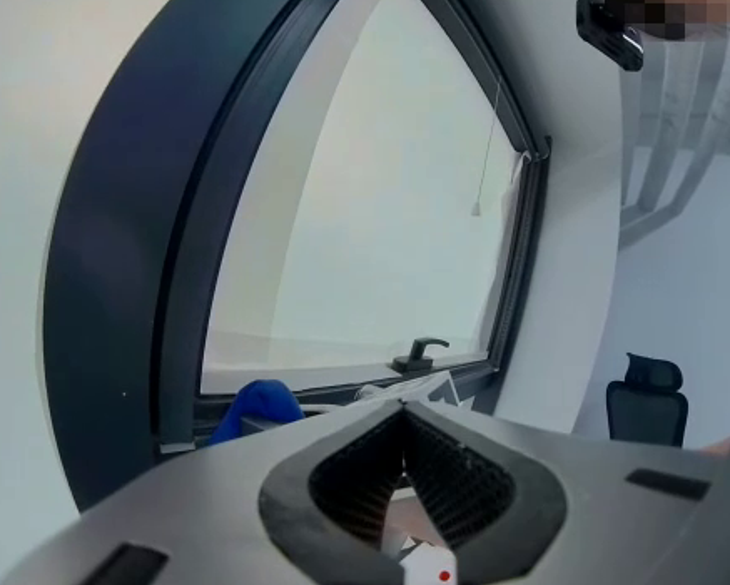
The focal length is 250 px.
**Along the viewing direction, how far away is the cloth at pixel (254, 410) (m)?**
0.219m

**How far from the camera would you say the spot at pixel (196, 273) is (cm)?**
18.2cm

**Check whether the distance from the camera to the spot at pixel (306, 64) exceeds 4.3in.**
Yes

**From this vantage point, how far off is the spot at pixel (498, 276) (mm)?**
724mm

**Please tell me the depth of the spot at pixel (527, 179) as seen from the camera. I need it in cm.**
70.4cm

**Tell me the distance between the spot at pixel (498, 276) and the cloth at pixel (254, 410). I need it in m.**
0.743m

